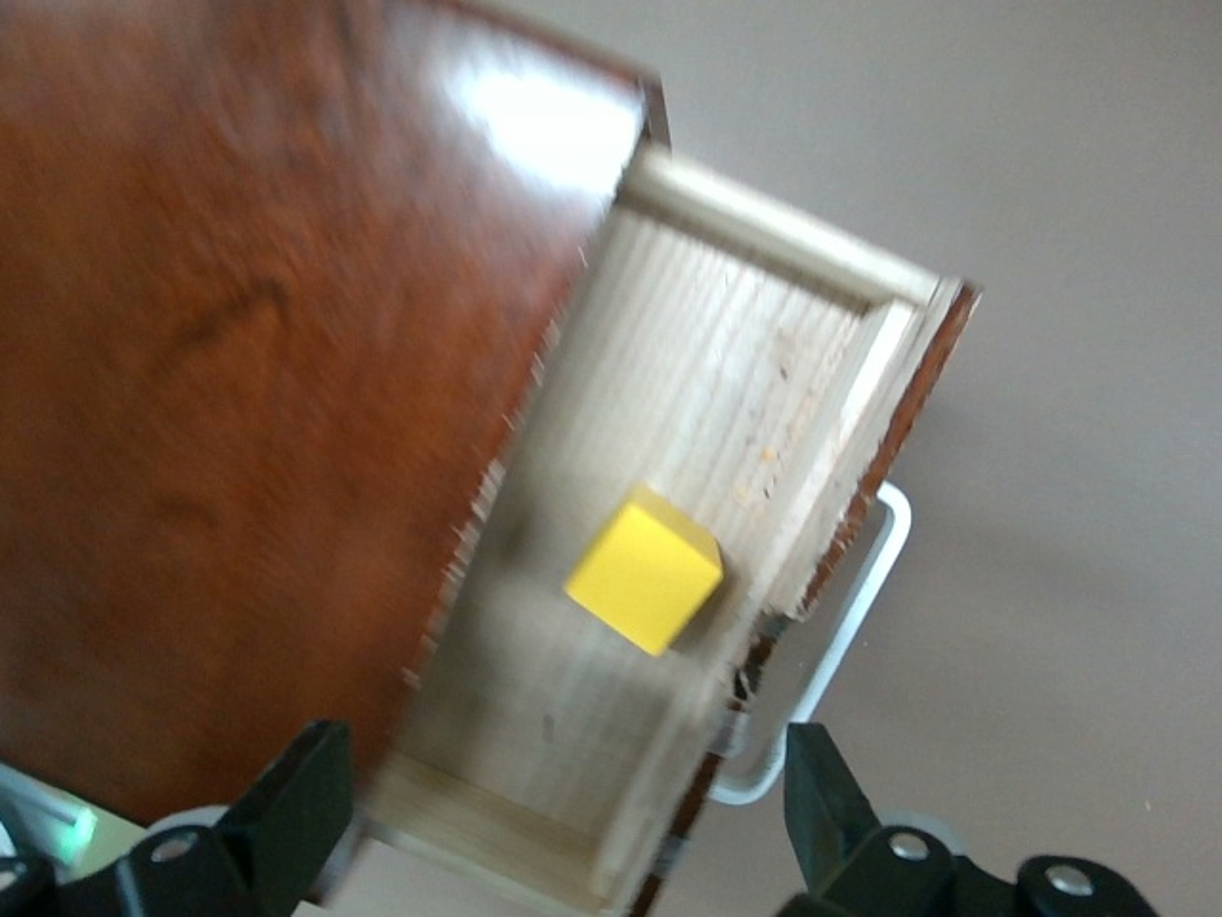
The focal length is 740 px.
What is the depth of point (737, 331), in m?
0.337
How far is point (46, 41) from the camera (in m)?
0.258
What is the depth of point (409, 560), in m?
0.275
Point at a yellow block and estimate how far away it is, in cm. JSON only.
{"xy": [646, 574], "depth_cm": 30.8}
